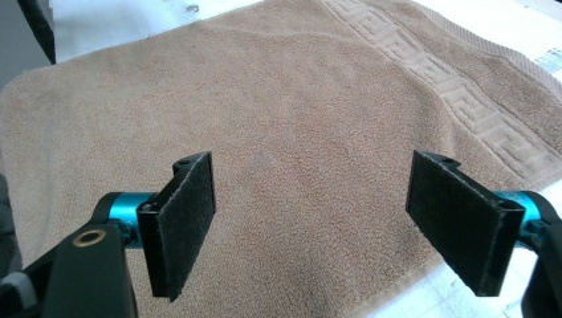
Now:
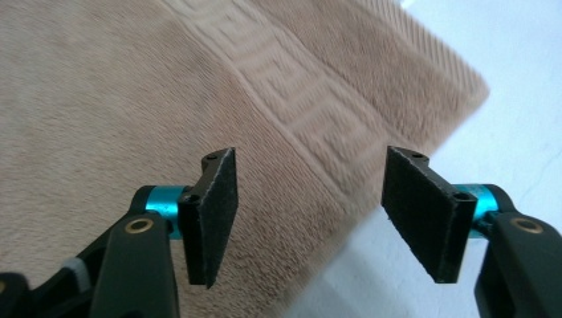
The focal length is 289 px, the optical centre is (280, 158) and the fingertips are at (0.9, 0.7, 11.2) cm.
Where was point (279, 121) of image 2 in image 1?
[471, 131]
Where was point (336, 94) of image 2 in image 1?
[508, 123]
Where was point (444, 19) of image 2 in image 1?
out of view
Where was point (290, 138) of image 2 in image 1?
[481, 142]
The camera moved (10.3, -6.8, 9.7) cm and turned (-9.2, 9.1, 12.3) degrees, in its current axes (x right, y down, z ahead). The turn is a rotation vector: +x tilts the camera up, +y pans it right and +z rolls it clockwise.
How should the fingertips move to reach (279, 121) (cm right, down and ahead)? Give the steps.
In image 1: (471, 131)
Lens distortion: small
With the camera's turn undone = (471, 131) rotated by (9.2, -9.1, -12.3) degrees = (403, 54)
Parallax in x = 403 - 279 = 124 px
Pixels from centre = 403 - 280 = 123 px
Depth = (focal length × move right - pixels from centre × move ahead) / parallax = (289 × 10.3 - 123 × 9.7) / 124 = (2976.7 - 1193.1) / 124 = 1783.6 / 124 = 14.4 cm
Right of the camera = (x - centre x) × depth / focal length = (279 - 280) × 14.4 / 289 = 0.0 cm
Down from the camera = (y - centre y) × depth / focal length = (121 - 158) × 14.4 / 289 = -1.8 cm
Offset = (right, down, depth) - fingertips = (0.0, -1.8, 14.4) - (0.9, 0.7, 11.2) = (-0.9, -2.5, 3.2) cm
Between the fingers? no
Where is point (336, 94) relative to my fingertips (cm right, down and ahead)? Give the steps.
In image 1: (508, 123)
Lens distortion: small
With the camera's turn undone = (508, 123) rotated by (9.2, -9.1, -12.3) degrees = (433, 40)
Parallax in x = 433 - 336 = 97 px
Pixels from centre = 433 - 280 = 153 px
Depth = (focal length × move right - pixels from centre × move ahead) / parallax = (289 × 10.3 - 153 × 9.7) / 97 = (2976.7 - 1484.1) / 97 = 1492.6 / 97 = 15.4 cm
Right of the camera = (x - centre x) × depth / focal length = (336 - 280) × 15.4 / 289 = 3.0 cm
Down from the camera = (y - centre y) × depth / focal length = (94 - 158) × 15.4 / 289 = -3.4 cm
Offset = (right, down, depth) - fingertips = (3.0, -3.4, 15.4) - (0.9, 0.7, 11.2) = (2.1, -4.1, 4.2) cm
Between the fingers? no
